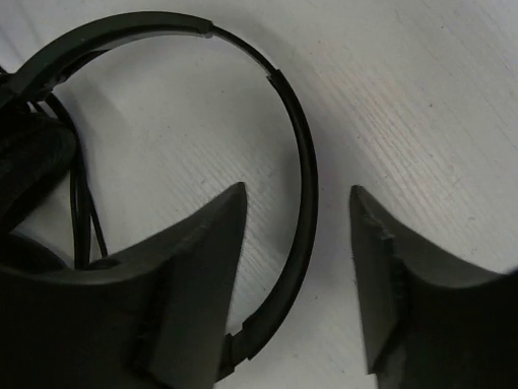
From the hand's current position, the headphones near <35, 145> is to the left.
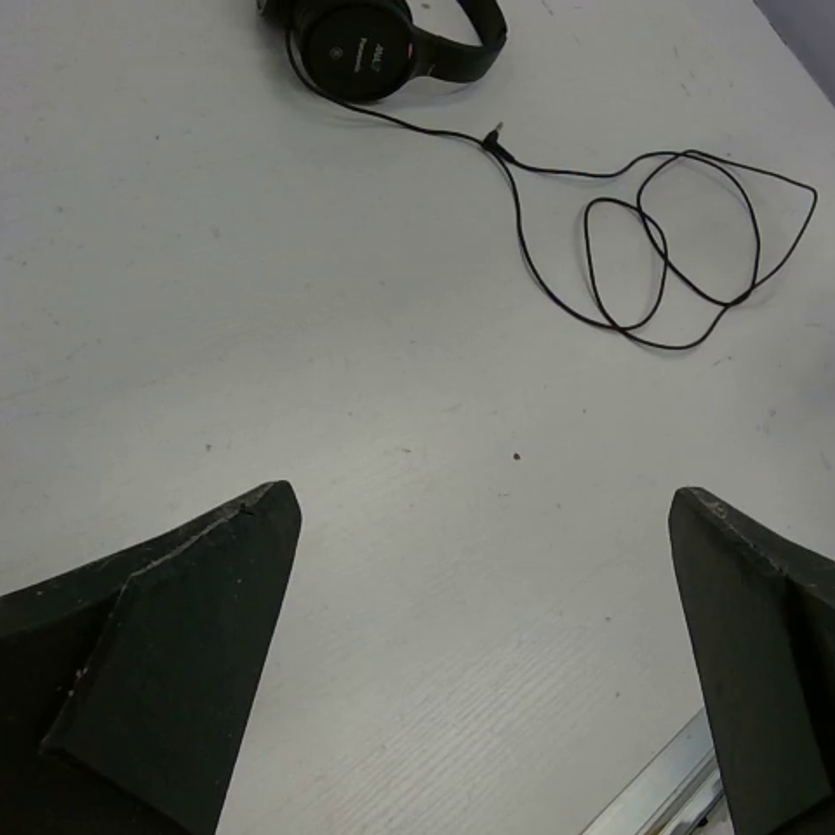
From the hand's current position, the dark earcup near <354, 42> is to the left.
